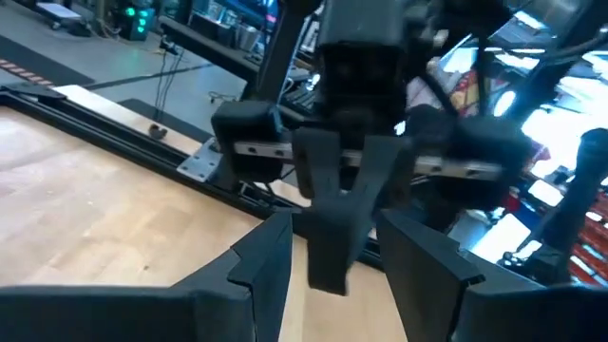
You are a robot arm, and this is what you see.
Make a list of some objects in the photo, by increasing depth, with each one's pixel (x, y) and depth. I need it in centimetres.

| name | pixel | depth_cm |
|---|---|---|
| black electronic device | [208, 28] | 105.9 |
| black electronic device | [133, 22] | 394.6 |

